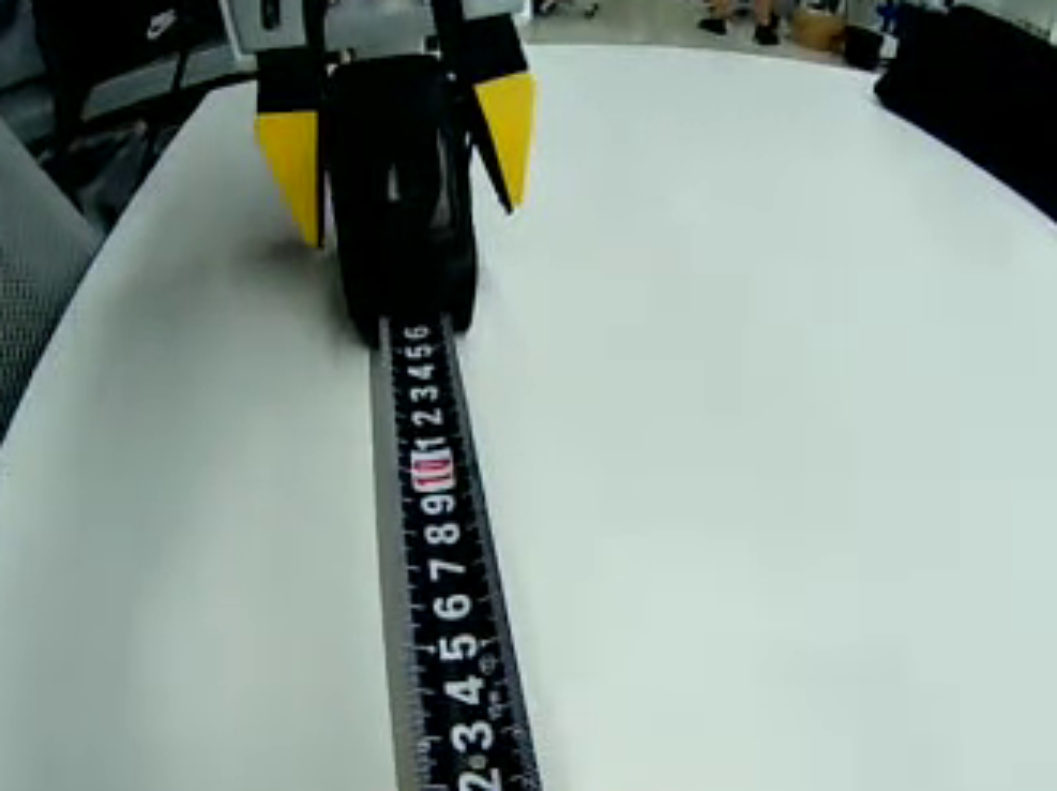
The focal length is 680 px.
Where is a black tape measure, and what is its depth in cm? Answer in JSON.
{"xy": [470, 734], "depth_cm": 13.0}
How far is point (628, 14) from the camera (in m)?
3.551
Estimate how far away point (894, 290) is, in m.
0.244
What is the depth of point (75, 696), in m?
0.145
